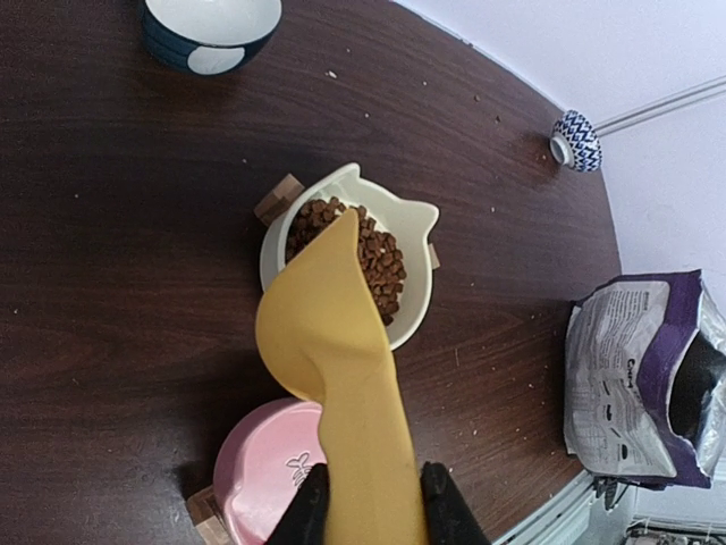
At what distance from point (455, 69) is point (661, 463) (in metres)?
0.548

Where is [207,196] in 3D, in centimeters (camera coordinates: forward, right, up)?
(25.6, -12.1, 6.3)

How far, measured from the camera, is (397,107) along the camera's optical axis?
1.276 feet

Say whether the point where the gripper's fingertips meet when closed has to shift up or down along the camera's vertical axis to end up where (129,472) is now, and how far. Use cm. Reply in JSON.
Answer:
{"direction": "down", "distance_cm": 7.0}

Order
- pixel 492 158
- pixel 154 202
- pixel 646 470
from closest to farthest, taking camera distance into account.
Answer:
1. pixel 154 202
2. pixel 646 470
3. pixel 492 158

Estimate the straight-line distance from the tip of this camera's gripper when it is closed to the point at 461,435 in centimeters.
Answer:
30.9

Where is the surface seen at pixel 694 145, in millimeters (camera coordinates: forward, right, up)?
(631, 748, 320)

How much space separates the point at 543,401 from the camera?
0.472m

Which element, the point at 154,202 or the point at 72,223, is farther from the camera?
the point at 154,202

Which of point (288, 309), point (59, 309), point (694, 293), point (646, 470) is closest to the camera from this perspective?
point (288, 309)

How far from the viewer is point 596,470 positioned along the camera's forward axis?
0.382 m

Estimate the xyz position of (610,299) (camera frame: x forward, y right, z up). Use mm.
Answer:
(384, 275, -18)

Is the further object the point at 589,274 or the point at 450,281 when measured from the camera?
the point at 589,274

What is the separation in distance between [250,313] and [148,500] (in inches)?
6.00

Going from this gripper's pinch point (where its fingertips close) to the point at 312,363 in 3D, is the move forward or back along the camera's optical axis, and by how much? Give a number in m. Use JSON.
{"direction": "forward", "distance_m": 0.026}

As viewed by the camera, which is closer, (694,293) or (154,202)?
(154,202)

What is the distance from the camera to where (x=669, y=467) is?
26.7 cm

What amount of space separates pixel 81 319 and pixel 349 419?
8.09 inches

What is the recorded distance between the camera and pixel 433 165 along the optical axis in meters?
0.405

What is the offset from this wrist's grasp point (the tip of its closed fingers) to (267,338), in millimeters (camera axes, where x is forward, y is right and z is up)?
(42, -40, 33)

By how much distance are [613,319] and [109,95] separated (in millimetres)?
517

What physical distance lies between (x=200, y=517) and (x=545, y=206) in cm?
58.9

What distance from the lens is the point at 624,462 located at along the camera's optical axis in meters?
0.334

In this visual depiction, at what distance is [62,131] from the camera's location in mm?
193

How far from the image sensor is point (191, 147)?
0.253m

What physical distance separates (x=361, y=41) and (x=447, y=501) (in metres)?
0.443

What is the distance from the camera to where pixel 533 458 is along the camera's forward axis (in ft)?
1.457
